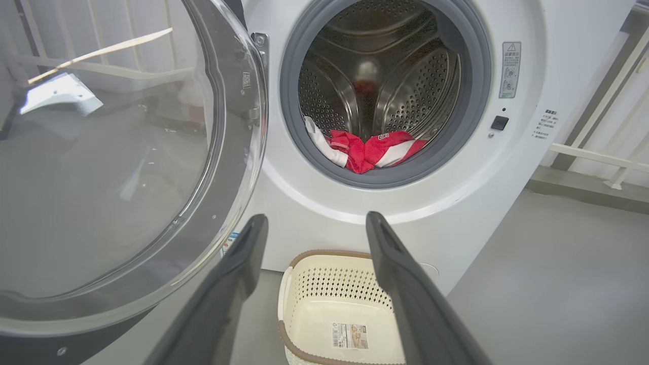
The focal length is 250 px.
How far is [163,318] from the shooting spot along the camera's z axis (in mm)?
470

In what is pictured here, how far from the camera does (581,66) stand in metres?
0.311

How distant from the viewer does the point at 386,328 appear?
562 millimetres

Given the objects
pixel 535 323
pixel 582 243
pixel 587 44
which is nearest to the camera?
pixel 587 44

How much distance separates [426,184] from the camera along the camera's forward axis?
0.467m

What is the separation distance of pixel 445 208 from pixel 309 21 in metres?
0.394

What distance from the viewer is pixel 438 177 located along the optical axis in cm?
45.8

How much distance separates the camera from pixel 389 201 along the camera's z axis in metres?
0.495

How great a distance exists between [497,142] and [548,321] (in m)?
0.642

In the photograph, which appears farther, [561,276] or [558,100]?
[561,276]

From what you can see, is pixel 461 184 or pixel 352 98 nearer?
pixel 461 184

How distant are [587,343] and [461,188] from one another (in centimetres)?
67.7

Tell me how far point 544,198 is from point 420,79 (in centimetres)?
110.0

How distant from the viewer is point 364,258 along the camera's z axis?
21.61 inches

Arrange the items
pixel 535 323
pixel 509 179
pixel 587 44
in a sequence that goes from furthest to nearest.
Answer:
pixel 535 323 > pixel 509 179 > pixel 587 44

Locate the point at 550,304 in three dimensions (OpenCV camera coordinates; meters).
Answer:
(0.701, 0.343, 0.733)

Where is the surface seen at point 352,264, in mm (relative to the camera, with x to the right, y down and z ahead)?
(61, 162, 563)

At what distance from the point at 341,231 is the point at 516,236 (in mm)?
897

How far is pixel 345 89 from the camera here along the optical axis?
70.0 centimetres

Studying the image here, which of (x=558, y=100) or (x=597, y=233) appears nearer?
(x=558, y=100)

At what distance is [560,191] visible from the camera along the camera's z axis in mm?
1225

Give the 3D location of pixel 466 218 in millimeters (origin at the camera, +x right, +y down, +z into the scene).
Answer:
(269, 47, 467)

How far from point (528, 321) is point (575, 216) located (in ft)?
2.704
